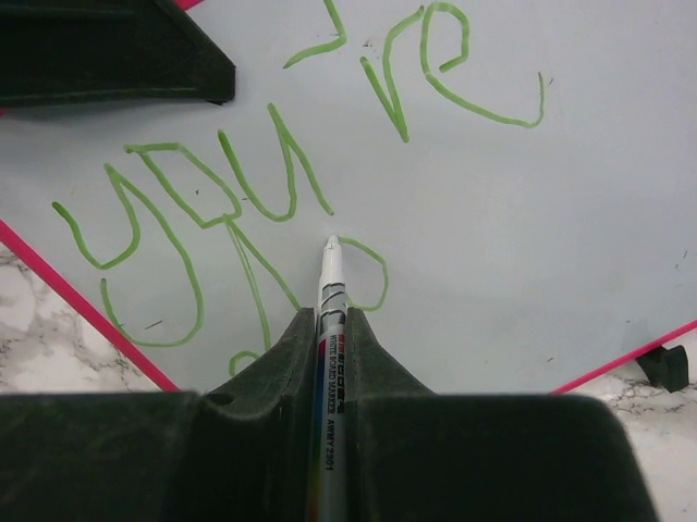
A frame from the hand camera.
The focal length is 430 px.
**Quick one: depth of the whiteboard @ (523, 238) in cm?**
Around 20.9 centimetres

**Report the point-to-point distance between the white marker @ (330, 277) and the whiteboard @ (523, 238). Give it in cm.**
Around 10.6 centimetres

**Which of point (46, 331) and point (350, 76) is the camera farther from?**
Point (46, 331)

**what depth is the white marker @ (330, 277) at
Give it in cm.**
Around 15.9 centimetres

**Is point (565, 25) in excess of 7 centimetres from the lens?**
Yes

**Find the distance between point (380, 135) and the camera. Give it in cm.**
Around 17.0 centimetres

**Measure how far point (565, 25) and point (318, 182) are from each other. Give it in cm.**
Around 11.4 centimetres

